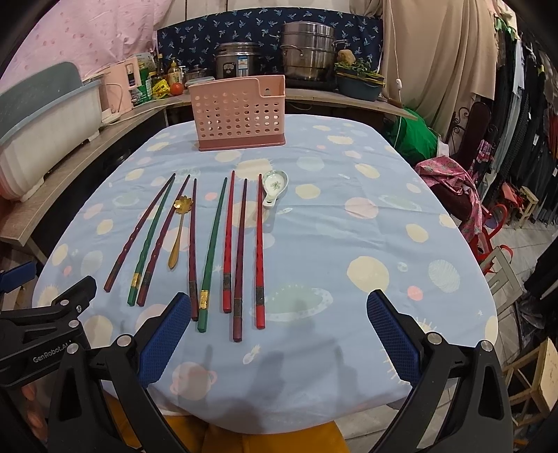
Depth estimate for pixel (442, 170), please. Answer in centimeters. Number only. 86.4
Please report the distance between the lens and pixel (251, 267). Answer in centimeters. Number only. 21.8
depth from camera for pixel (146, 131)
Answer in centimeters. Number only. 67.9
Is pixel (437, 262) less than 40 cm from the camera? Yes
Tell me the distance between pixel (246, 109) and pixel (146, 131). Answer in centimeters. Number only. 60.2
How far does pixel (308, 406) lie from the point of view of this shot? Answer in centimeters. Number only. 12.6
